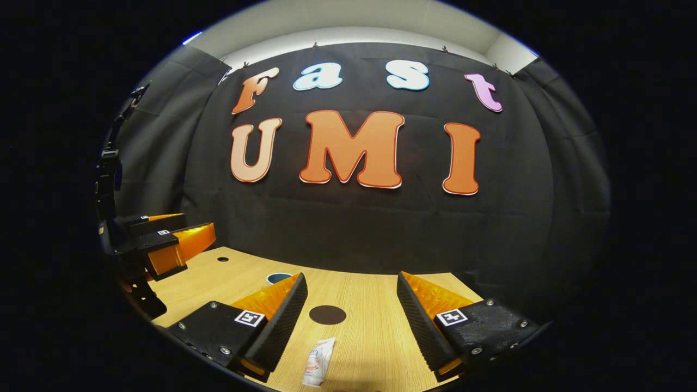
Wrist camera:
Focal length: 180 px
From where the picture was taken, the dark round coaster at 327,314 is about 34.4 centimeters away.
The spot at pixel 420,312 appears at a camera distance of 7.9 centimeters.
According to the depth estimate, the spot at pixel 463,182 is 51.1 centimeters from the camera.
